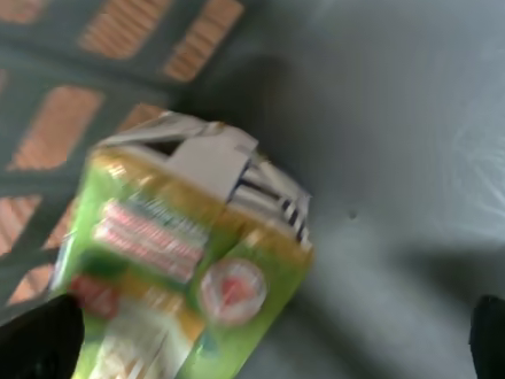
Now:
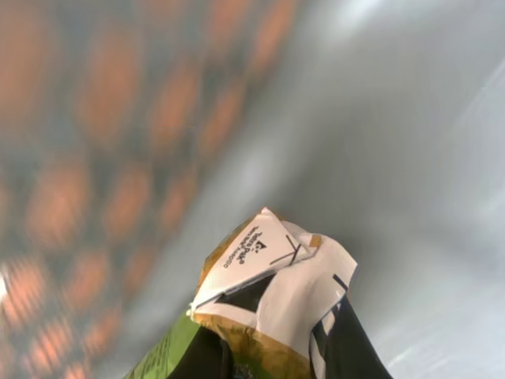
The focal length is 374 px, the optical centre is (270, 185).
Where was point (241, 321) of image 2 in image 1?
moved
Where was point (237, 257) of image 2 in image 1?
moved
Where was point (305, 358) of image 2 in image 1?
on the gripper
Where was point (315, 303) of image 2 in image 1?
moved
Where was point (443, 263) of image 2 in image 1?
out of view
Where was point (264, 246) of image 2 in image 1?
moved
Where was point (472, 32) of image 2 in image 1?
out of view
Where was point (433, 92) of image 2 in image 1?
out of view
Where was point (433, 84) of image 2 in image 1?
out of view
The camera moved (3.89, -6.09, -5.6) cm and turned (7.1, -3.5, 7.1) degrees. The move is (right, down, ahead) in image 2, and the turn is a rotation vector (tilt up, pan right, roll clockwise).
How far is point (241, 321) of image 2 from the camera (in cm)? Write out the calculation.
Same point in image 1: it moved, so can't triangulate
Depth: about 7.4 cm
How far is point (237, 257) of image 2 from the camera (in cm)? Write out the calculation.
Same point in image 1: it moved, so can't triangulate
Depth: about 8.4 cm
